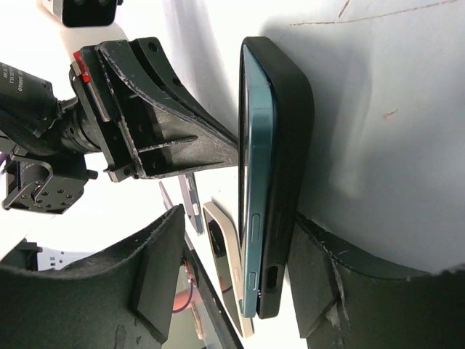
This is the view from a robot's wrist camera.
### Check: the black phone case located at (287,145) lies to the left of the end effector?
no

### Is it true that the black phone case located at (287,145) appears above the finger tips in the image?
yes

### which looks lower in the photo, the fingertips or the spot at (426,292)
the spot at (426,292)

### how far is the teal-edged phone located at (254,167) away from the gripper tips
5.8 cm

